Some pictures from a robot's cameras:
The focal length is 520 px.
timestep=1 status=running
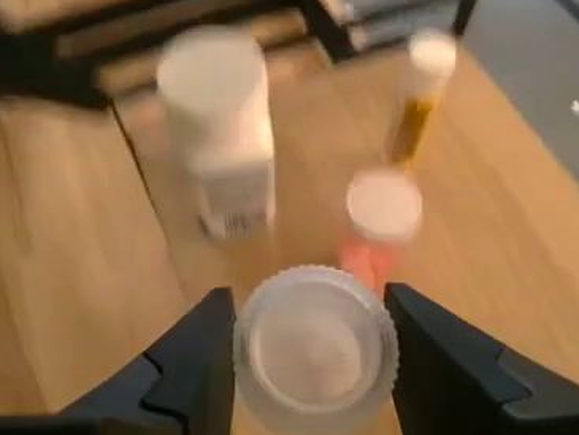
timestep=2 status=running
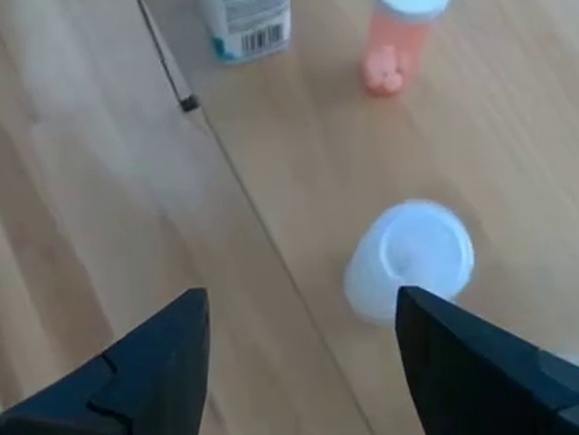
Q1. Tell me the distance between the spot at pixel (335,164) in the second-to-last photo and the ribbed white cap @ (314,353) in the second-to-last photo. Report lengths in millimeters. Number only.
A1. 172

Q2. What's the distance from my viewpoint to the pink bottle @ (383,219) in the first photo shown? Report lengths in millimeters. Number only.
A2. 177

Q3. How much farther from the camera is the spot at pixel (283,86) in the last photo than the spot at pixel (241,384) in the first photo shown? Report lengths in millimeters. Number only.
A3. 136

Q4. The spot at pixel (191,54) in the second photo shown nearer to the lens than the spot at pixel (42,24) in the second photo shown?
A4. Yes.

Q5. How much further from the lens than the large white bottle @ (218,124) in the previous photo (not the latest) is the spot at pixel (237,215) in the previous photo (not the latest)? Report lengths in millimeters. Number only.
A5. 44

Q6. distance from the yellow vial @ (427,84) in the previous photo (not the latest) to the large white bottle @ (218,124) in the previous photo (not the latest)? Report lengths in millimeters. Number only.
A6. 85

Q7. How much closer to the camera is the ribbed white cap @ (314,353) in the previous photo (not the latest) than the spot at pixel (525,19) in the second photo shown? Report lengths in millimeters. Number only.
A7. 147

